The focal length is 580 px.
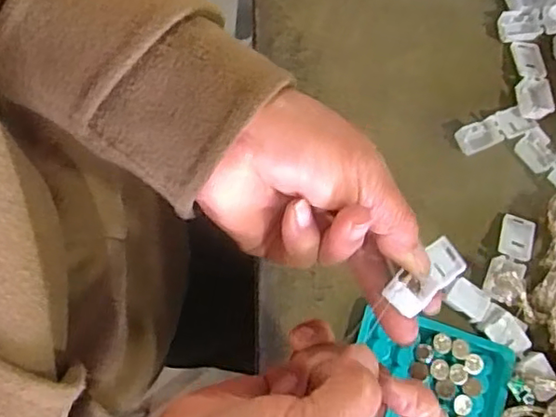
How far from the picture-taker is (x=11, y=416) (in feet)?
0.65

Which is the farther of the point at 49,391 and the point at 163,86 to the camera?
the point at 163,86

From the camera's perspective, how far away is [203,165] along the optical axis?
22.8 cm

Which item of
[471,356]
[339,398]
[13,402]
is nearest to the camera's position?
[13,402]

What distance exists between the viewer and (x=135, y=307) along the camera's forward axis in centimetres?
42.4

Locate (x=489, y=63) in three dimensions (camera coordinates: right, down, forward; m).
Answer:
(0.141, -0.097, 0.390)

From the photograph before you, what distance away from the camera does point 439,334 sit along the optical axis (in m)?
0.34

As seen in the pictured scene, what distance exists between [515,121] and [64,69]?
0.28 m

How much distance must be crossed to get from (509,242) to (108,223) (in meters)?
0.25

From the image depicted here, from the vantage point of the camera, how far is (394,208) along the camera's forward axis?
0.25 metres

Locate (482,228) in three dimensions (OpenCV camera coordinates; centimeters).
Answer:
(12.8, 1.3, 36.5)

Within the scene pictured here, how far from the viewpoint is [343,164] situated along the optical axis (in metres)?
0.24

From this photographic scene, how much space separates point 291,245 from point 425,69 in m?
0.19

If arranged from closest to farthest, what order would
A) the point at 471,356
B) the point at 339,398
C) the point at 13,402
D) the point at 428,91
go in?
the point at 13,402 → the point at 339,398 → the point at 471,356 → the point at 428,91

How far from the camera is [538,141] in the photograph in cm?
37.4

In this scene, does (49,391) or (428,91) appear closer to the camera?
(49,391)

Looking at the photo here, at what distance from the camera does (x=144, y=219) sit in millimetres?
461

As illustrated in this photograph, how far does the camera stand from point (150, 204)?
0.47 metres

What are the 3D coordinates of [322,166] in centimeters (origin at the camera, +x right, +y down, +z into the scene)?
(1.8, -1.7, 23.6)

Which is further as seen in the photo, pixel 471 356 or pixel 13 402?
pixel 471 356

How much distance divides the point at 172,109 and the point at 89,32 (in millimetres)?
43

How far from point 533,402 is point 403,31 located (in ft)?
0.79

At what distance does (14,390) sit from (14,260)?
0.145 ft
